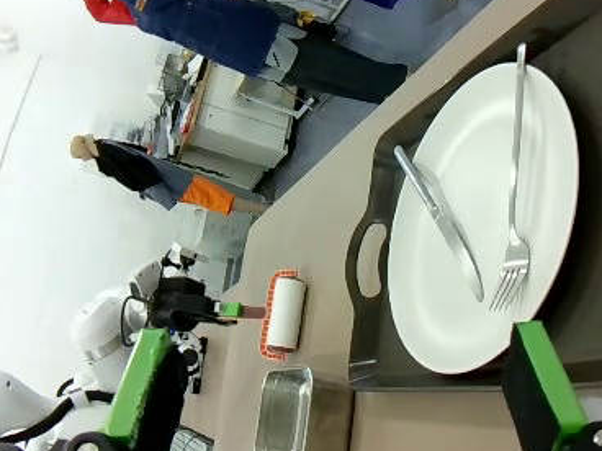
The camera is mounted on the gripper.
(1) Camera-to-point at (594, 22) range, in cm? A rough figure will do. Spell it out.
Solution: thirty-eight centimetres
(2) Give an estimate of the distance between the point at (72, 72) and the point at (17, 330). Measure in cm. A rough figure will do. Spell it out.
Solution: two hundred forty centimetres
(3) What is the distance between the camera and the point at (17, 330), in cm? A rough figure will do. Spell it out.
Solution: four hundred seventy centimetres
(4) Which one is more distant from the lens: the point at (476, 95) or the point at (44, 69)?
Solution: the point at (44, 69)
